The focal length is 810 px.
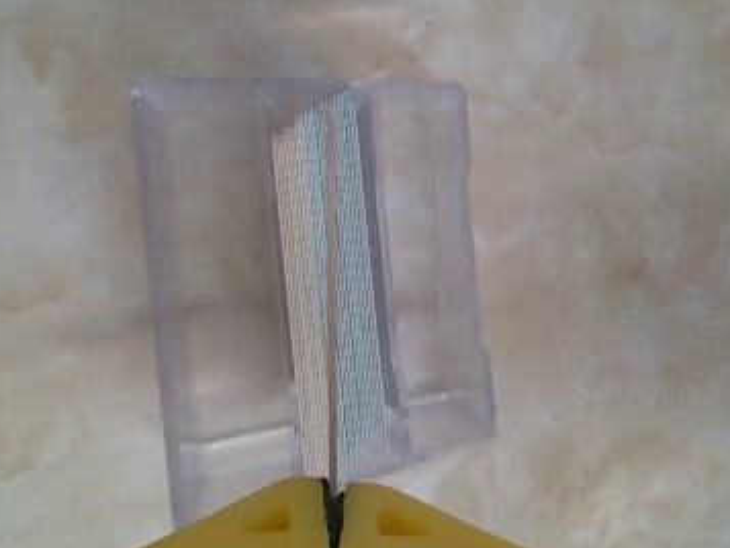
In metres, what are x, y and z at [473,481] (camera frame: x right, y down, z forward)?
(0.038, 0.073, 0.290)

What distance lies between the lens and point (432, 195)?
27.9cm

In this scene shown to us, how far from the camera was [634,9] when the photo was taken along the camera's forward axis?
0.32 m

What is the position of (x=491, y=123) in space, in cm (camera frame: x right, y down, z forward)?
(4.6, -5.4, 29.0)

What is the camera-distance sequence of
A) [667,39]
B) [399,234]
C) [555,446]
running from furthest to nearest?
[667,39]
[555,446]
[399,234]

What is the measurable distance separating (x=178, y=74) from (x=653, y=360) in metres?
0.22

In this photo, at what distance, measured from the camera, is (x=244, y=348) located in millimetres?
249

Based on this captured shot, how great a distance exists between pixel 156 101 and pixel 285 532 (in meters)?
0.18

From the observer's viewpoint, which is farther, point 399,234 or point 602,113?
point 602,113

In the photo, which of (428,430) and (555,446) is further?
(555,446)

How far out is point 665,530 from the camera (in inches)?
13.17

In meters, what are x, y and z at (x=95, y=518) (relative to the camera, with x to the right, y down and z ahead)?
(-0.077, 0.070, 0.229)

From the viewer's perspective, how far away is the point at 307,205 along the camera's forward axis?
185 mm

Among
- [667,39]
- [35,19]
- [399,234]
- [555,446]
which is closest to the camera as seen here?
[35,19]

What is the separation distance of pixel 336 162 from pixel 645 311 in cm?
18.8

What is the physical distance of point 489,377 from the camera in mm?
292

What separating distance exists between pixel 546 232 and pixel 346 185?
135 millimetres

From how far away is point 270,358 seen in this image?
0.25 m

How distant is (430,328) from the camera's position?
28.0 cm

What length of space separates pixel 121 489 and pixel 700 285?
24.4 centimetres

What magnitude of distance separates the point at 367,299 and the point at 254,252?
64 mm

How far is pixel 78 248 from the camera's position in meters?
0.23
